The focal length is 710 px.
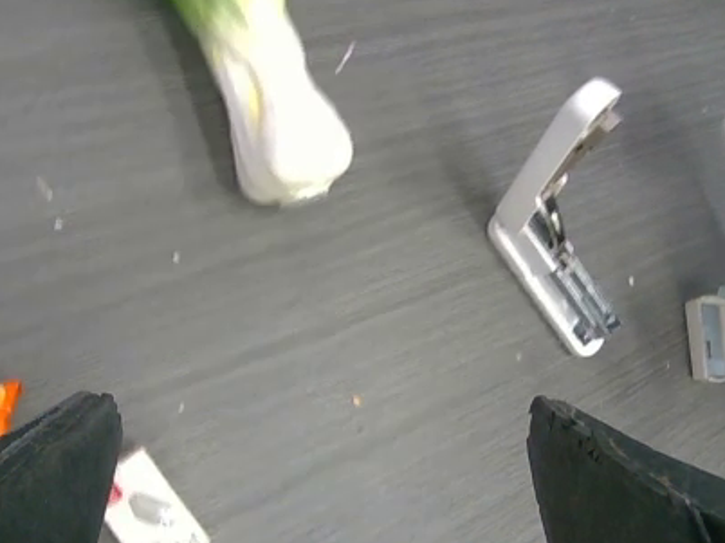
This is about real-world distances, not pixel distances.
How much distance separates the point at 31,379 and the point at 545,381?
0.29m

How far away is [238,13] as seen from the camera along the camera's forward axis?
13.20 inches

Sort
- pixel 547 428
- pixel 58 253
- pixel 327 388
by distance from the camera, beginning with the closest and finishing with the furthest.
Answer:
pixel 547 428, pixel 58 253, pixel 327 388

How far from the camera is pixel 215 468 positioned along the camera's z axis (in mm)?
331

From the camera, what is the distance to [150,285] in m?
0.34

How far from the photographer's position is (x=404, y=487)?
373mm

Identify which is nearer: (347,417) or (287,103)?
(287,103)

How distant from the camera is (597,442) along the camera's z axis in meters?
0.11

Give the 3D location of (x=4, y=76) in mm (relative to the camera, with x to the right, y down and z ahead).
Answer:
(-167, -91, 330)

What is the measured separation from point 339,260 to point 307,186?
6.1 centimetres

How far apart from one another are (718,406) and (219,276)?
14.30 inches

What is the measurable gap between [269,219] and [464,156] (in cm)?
13.8

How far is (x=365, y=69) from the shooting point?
1.396ft

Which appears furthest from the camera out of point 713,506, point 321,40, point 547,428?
point 321,40

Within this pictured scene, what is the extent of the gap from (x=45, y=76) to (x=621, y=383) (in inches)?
14.93

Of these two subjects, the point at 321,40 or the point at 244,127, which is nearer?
the point at 244,127

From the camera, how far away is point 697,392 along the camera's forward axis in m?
0.49

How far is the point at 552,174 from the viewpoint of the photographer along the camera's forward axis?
37.5cm

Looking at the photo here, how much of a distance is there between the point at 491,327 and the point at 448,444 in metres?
0.08

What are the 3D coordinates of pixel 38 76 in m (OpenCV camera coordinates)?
(-0.154, -0.093, 0.337)

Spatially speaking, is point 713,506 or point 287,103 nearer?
point 713,506

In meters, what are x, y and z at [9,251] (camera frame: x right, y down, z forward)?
(-0.158, -0.009, 0.312)

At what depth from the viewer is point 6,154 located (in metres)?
0.32
